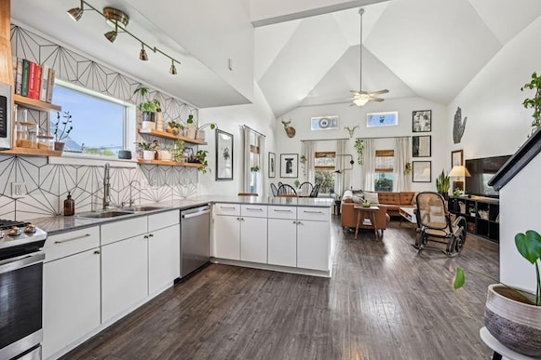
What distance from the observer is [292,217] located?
3.22 m

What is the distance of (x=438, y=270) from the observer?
3490mm

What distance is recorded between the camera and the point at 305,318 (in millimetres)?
2293

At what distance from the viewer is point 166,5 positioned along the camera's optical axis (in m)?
1.98

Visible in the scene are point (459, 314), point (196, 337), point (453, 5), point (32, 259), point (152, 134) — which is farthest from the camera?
point (453, 5)

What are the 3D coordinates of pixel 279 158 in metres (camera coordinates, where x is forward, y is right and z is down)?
(9.63, 0.33, -0.80)

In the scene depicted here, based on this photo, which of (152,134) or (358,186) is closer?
(152,134)

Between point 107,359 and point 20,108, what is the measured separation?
191 centimetres

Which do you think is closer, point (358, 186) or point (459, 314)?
point (459, 314)

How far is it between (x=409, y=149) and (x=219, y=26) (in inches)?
292

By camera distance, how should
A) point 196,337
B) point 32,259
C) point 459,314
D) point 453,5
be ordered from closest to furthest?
point 32,259 → point 196,337 → point 459,314 → point 453,5

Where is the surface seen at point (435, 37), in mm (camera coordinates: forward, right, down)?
(5153, 3253, -2824)

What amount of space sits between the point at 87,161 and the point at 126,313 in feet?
4.67

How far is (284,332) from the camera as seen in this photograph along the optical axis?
2093 millimetres

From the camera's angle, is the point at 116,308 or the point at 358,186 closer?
the point at 116,308

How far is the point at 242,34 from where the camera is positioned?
3.25 metres

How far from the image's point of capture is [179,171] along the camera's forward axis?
12.5ft

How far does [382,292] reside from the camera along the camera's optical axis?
281 cm

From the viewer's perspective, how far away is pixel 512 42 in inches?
185

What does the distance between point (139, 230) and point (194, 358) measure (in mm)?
1149

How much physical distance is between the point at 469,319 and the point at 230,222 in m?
2.62

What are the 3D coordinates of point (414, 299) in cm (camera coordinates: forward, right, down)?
(267, 145, 120)

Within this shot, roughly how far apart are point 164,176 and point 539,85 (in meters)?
5.16
